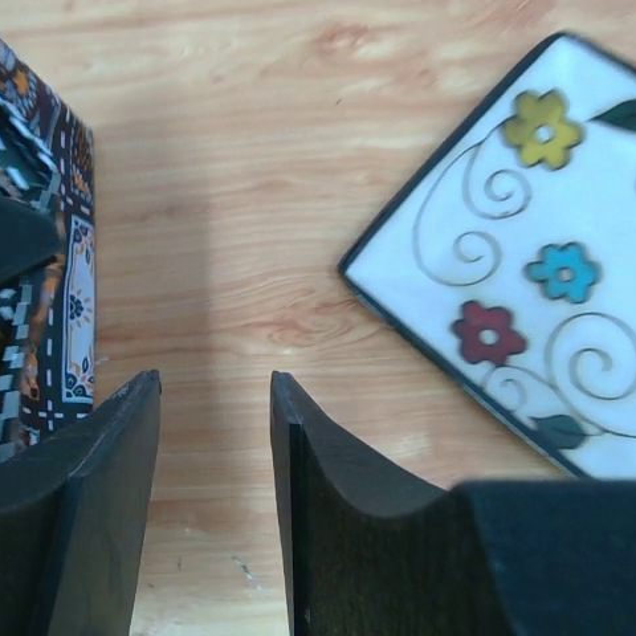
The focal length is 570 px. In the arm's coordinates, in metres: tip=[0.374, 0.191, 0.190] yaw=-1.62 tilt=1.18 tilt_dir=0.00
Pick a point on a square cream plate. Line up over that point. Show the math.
Square cream plate: at (578, 259)
Spot straight below the gripper: (258, 444)
Offset right in the image ≈ 0.176 m
Offset up in the image ≈ 0.097 m
Image right, in the arm's axes = (cos(yaw), sin(yaw)) = (cos(-1.62), sin(-1.62)) = (-0.049, -0.999)
Image up, in the arm's axes = (-sin(yaw), cos(yaw)) = (0.999, -0.049)
Move = offset right · image right + offset up · image up = 0.176 · (-0.049, -0.999) + 0.097 · (0.999, -0.049) = (0.088, -0.181) m
New position = tip + move = (0.374, 0.191) + (0.088, -0.181) = (0.462, 0.010) m
Length of the move = √(0.088² + (-0.181)²) = 0.201 m
Lined up already (within 0.02 m)? 0.201 ≥ 0.02, so no
